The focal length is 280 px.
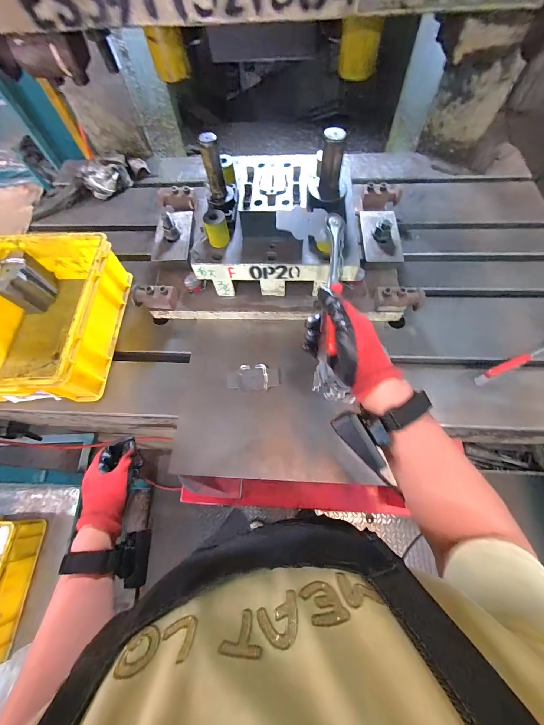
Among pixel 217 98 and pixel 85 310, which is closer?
pixel 85 310

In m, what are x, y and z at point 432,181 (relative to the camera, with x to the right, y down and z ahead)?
(0.502, -0.567, 0.888)

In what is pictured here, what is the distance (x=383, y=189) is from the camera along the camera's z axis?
74.6 centimetres

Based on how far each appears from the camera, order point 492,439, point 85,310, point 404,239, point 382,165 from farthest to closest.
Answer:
point 382,165 > point 404,239 > point 492,439 > point 85,310

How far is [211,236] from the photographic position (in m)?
0.556

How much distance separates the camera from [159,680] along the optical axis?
0.178 m

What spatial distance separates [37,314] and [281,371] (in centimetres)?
61.6

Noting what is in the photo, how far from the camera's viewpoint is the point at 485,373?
558 millimetres

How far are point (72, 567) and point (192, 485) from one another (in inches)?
7.50

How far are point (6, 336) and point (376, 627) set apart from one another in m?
0.858

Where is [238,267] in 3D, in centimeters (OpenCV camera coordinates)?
(-6.7, -18.9, 56.3)

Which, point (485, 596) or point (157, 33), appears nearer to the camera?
point (485, 596)

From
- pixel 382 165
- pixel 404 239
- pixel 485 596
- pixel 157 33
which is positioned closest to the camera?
pixel 485 596

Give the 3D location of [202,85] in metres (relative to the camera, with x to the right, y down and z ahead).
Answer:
(-0.385, -1.533, 1.572)

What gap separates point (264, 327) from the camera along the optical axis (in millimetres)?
651

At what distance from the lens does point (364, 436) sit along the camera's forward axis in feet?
1.052

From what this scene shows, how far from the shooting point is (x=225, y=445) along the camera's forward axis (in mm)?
545

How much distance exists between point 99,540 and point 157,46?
632 mm

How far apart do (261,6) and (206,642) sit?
0.524 metres

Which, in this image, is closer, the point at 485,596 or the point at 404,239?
the point at 485,596

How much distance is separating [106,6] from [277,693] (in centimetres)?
55.3

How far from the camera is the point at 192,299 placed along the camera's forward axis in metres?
0.662

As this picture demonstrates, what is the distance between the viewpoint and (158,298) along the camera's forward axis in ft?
2.011
